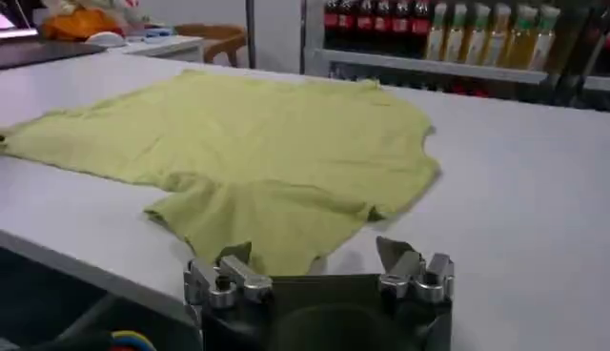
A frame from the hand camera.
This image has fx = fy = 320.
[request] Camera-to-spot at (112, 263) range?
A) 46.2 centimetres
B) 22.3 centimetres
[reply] B)
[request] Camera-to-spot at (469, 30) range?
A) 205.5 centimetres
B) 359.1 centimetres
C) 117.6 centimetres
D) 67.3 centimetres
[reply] C)
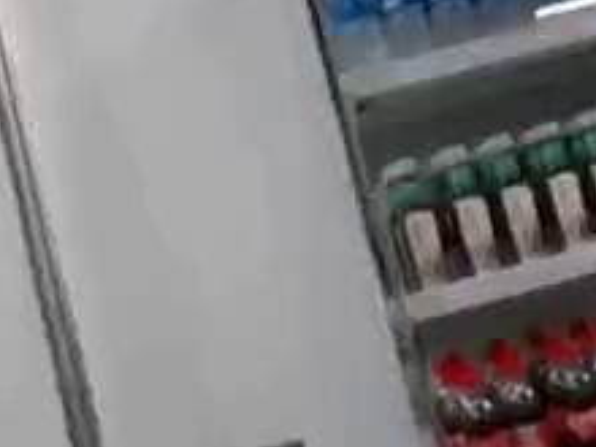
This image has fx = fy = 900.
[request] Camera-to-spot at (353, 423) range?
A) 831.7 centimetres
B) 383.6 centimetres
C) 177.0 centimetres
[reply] C)
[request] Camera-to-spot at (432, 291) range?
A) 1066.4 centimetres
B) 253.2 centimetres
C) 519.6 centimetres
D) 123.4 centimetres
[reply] D)
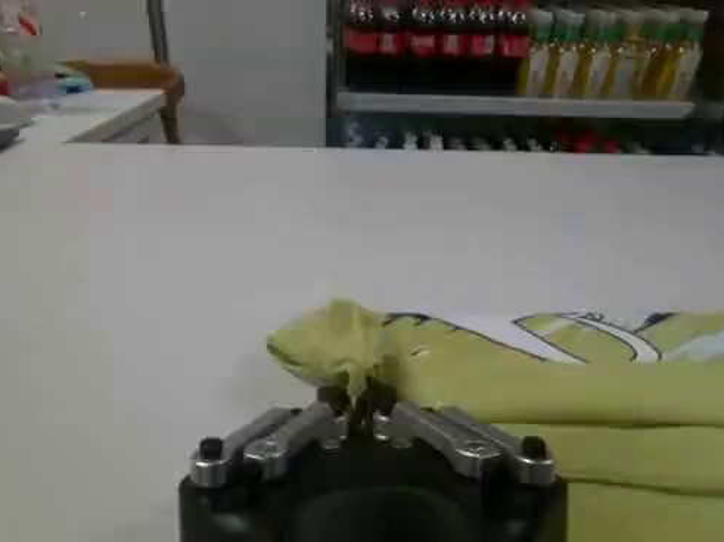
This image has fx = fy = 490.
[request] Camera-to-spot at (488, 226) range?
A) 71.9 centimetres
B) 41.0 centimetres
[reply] B)
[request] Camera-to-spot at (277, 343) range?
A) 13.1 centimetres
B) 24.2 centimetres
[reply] B)
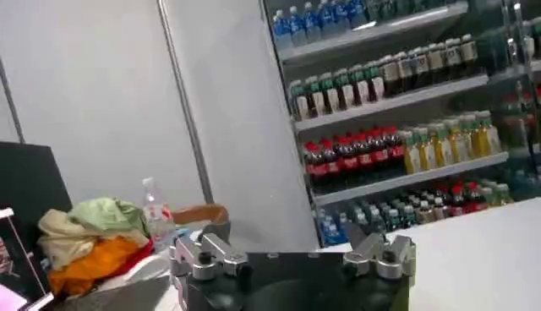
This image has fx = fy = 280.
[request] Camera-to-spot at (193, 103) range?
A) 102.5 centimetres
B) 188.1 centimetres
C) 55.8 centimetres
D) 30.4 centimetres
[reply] B)
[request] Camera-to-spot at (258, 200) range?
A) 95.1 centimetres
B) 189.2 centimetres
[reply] B)
